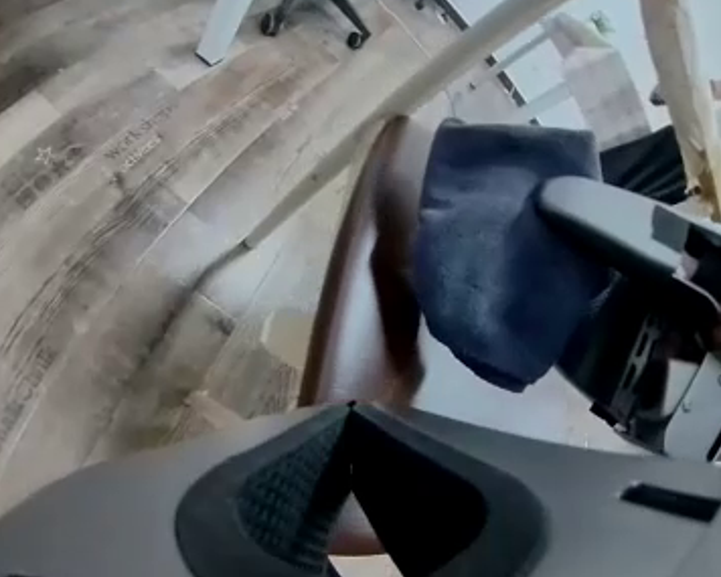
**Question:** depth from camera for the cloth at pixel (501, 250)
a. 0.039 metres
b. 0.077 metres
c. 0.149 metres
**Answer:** c

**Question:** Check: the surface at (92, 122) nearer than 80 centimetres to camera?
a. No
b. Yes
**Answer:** b

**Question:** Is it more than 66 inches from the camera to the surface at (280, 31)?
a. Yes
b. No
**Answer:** b

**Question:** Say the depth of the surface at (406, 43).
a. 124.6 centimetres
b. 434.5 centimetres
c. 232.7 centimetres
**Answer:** a

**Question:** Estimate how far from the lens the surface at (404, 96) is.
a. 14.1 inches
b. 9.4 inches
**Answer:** b

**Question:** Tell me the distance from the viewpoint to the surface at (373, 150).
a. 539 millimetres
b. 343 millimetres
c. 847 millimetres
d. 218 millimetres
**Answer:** d

